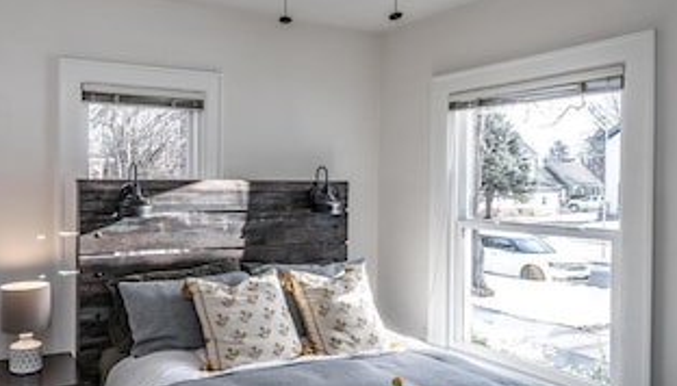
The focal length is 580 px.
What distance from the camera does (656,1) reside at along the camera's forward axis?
2.92 metres

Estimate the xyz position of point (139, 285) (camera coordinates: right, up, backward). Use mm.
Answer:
(-951, -438, -2626)

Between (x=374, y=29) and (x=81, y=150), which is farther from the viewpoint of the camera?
(x=374, y=29)

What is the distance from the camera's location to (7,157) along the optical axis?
8.58 feet

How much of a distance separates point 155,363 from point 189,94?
1589 millimetres

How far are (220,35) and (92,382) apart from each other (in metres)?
2.05

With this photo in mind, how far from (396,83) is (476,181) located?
0.85m

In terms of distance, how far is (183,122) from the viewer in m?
3.30

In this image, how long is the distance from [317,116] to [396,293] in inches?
49.7

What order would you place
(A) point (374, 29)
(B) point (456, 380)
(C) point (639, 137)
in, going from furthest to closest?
(A) point (374, 29) > (C) point (639, 137) > (B) point (456, 380)

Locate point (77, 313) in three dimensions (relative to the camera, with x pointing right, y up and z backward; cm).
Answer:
(-131, -60, -267)

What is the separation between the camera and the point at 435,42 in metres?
3.84

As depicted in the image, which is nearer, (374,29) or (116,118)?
(116,118)

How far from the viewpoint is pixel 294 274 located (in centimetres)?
297

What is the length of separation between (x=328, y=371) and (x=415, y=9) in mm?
2240

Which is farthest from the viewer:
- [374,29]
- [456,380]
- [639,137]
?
[374,29]

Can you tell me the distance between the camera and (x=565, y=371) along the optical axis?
322cm

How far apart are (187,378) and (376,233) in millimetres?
2126

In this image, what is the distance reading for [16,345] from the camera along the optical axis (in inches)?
91.7

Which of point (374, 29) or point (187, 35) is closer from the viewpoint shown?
point (187, 35)

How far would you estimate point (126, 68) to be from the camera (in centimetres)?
298

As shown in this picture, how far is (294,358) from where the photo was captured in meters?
2.56

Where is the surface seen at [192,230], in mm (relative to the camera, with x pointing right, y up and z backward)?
(-808, -206, -3082)
